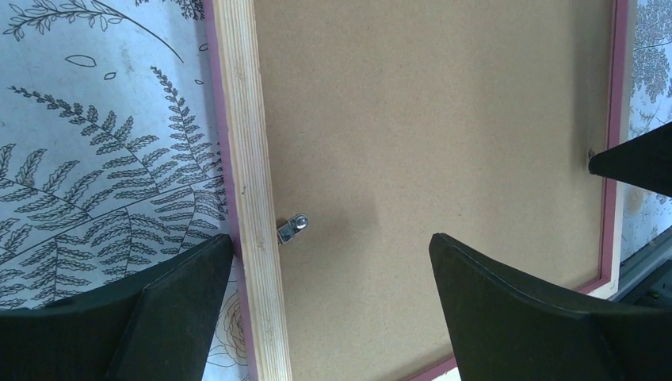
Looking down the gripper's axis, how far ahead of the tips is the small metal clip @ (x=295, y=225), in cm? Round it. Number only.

1

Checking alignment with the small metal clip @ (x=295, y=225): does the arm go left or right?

left

